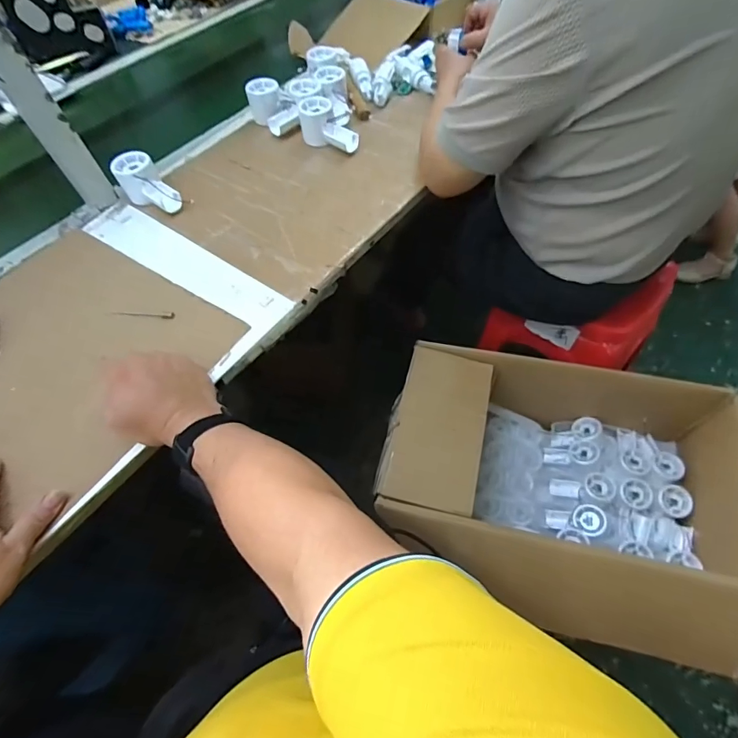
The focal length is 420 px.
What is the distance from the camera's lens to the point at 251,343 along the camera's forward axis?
53.0cm

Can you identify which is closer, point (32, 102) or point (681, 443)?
point (32, 102)

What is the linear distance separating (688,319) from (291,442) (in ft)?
4.48

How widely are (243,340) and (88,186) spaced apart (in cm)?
41.6

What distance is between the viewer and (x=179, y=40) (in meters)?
1.12

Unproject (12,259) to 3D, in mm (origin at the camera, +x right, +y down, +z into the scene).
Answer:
(-542, -166, 657)

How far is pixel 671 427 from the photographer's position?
823mm

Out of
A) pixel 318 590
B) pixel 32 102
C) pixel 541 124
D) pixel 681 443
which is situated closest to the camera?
pixel 318 590

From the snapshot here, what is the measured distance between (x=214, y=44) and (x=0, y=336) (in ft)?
3.48

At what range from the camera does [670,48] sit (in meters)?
0.41

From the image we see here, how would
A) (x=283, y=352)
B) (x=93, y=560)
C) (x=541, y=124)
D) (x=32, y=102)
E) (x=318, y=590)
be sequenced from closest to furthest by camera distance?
(x=318, y=590) → (x=541, y=124) → (x=32, y=102) → (x=93, y=560) → (x=283, y=352)

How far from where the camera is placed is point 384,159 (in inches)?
28.52

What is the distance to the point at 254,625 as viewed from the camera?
470 mm

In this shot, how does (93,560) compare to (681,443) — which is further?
(681,443)

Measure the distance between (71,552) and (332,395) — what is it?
770 mm

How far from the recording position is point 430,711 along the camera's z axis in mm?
174

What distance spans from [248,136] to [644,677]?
4.497 feet

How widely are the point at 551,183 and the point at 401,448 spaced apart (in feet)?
1.53

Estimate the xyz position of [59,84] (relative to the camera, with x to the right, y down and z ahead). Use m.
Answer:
(-0.694, -0.641, 0.972)

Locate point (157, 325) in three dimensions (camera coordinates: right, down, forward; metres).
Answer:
(-0.277, -0.056, 0.559)

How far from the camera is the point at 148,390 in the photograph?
0.43 metres

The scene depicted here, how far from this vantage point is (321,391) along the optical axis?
1289 millimetres
